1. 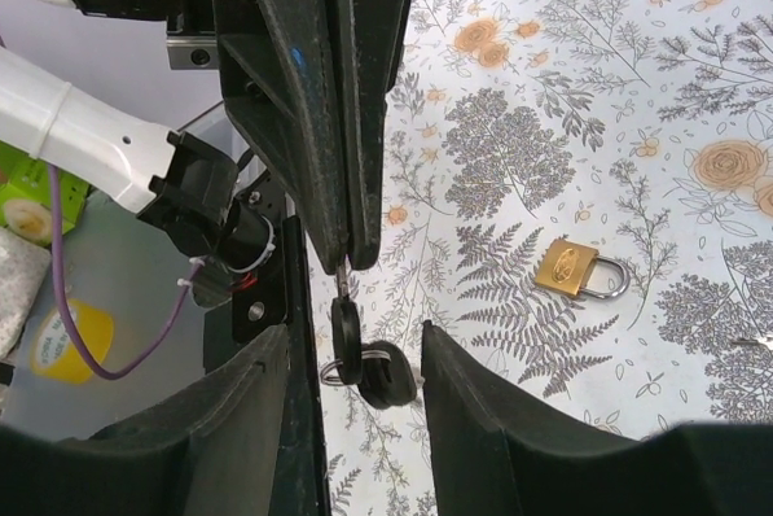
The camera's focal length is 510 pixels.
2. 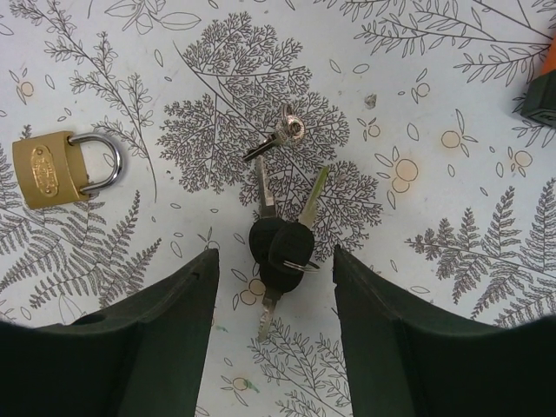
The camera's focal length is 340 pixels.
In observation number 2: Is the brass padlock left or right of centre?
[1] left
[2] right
1
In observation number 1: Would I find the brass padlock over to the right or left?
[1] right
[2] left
1
